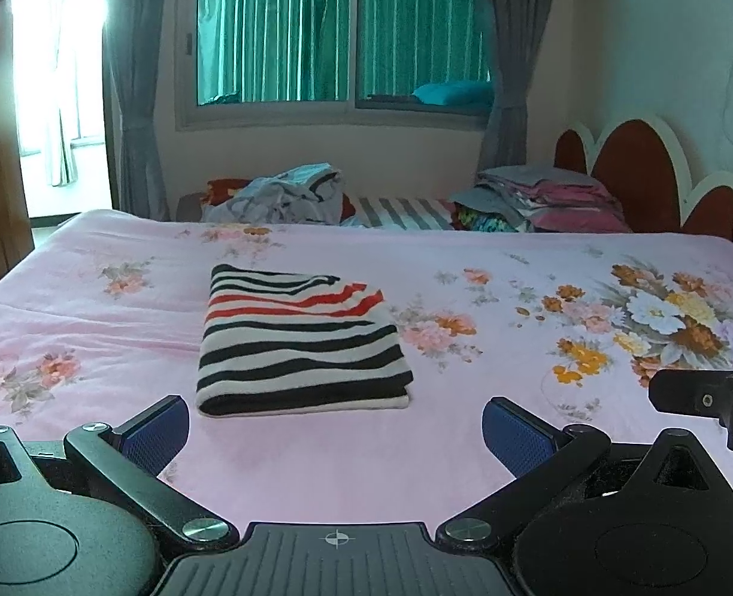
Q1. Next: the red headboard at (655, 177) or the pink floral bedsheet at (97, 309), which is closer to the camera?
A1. the pink floral bedsheet

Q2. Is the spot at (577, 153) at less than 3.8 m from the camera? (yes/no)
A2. yes

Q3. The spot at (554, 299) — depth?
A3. 0.7 m

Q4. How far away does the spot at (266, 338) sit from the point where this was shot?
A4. 0.5 m

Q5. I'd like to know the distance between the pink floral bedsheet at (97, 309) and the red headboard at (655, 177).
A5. 1.9 m

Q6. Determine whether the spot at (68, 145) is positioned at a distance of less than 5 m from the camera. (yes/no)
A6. yes

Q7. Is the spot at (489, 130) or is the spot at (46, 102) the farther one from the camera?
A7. the spot at (46, 102)

